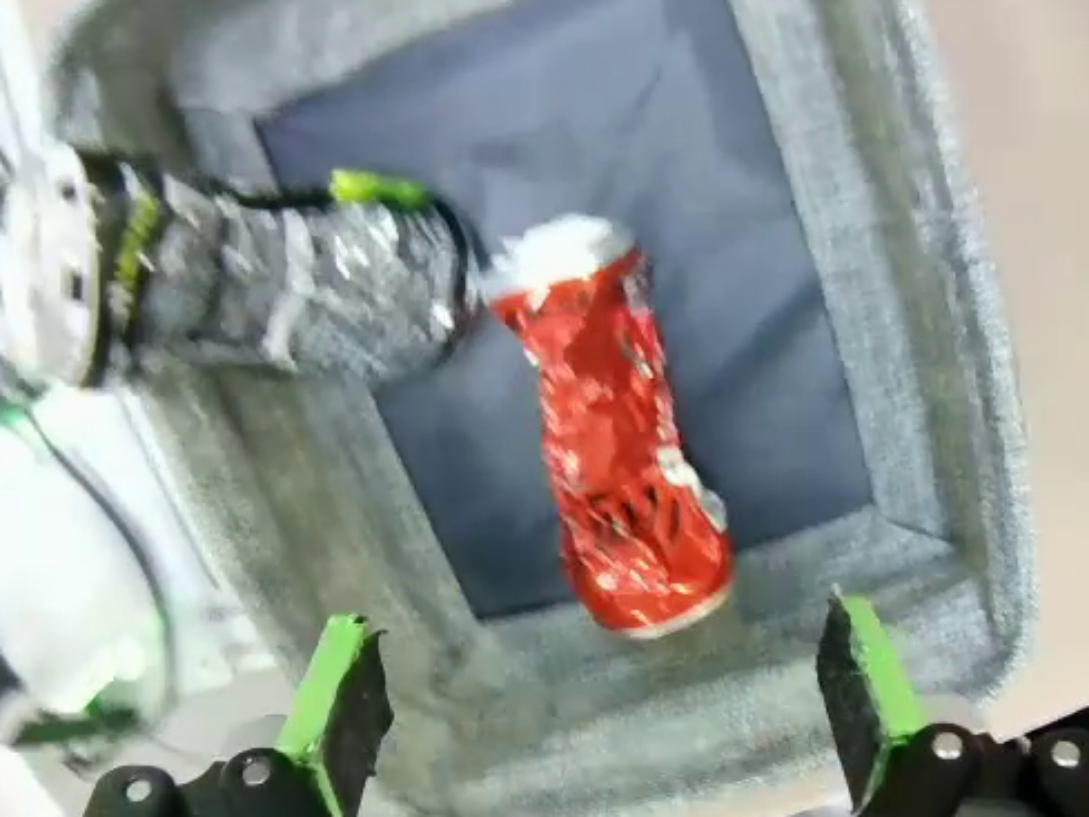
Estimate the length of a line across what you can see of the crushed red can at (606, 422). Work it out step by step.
Physical size ≈ 12.8 cm
Edges: (543, 225), (673, 628)
Size in pixels = sqrt((673 - 543)^2 + (628 - 225)^2) = 423 px
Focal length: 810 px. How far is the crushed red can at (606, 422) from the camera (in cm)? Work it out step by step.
Depth = focal length * physical size / size in pixels = 810 * 12.8 / 423 = 24.5 cm
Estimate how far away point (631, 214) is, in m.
0.26
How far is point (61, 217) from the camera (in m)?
0.14
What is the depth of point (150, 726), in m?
0.51
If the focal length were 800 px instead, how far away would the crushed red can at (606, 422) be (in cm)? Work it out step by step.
Depth = focal length * physical size / size in pixels = 800 * 12.8 / 423 = 24.2 cm
